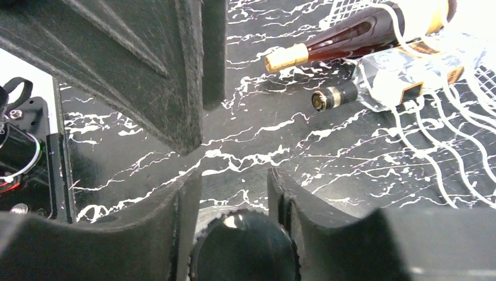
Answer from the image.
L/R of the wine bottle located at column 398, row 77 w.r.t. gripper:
Right
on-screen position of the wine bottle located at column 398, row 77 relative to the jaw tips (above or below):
Above
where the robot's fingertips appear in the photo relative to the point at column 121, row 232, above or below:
Above
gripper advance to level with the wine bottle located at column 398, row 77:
20 cm
